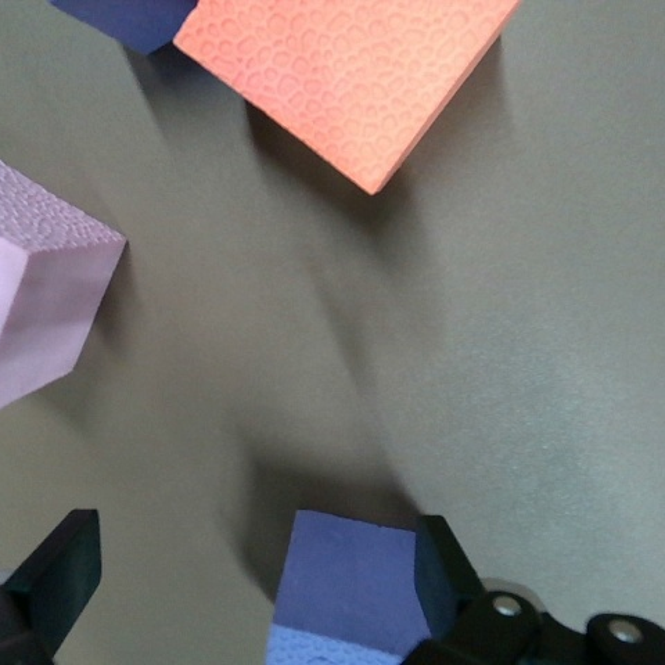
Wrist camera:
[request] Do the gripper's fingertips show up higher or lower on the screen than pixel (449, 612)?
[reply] higher
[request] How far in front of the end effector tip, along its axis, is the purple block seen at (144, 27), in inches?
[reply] about 0.5 inches
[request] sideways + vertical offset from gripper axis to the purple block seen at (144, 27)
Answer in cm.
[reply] 3.5 centimetres to the left, 15.7 centimetres up
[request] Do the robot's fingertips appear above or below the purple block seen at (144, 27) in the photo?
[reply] below
